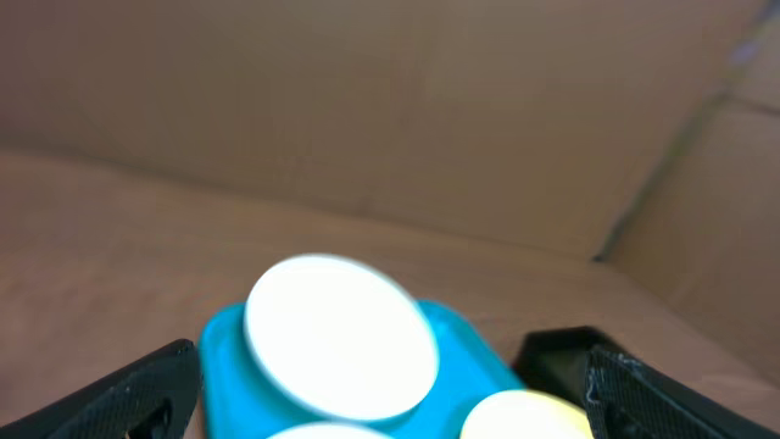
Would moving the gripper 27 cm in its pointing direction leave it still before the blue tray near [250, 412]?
No
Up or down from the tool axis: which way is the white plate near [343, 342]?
Down
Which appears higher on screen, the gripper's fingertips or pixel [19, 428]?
The gripper's fingertips
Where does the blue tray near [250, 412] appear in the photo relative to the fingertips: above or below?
Below
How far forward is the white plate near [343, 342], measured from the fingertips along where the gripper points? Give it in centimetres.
Approximately 21.7 cm
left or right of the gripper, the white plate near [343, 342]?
Left
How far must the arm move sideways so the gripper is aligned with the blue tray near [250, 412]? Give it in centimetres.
Left 10.2 cm
